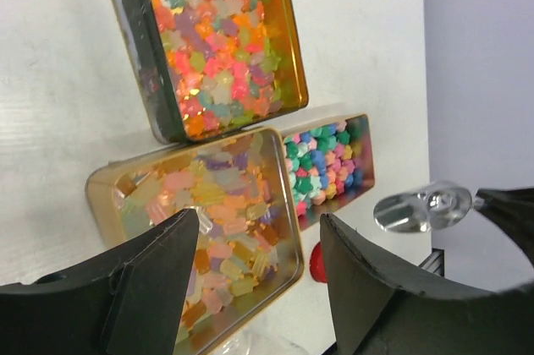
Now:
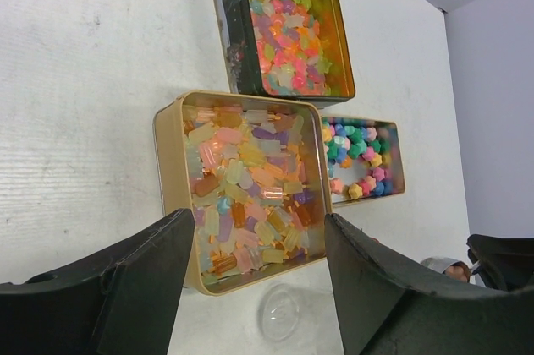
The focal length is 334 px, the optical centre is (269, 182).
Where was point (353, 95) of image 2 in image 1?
[307, 102]
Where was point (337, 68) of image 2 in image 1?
[287, 62]
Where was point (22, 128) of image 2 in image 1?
out of view
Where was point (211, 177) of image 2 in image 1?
hidden
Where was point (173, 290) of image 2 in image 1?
on the gripper
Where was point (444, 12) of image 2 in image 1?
out of view
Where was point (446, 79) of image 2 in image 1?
[418, 33]
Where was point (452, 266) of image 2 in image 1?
hidden
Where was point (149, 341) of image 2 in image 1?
on the gripper
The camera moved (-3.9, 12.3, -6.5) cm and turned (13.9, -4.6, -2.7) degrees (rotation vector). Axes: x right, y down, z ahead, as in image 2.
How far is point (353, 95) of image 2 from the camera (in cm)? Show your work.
Same point in image 1: (307, 102)
Lens distortion: small
Corrected for the turn = (307, 102) rotated by (-13.9, 4.6, 2.7) degrees = (335, 187)
Shift in y = 187 - 95 = 92 px
Pixels from centre = 187 - 182 = 5 px
Depth = (focal length * move down - pixels from centre * move ahead) / shift = (334 * 12.3 - 5 * (-6.5)) / 92 = (4108.2 - (-32.5)) / 92 = 4140.7 / 92 = 45.0 cm
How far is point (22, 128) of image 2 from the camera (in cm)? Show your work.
Same point in image 1: out of view, so can't triangulate
Depth by eye ~ 25.4 cm
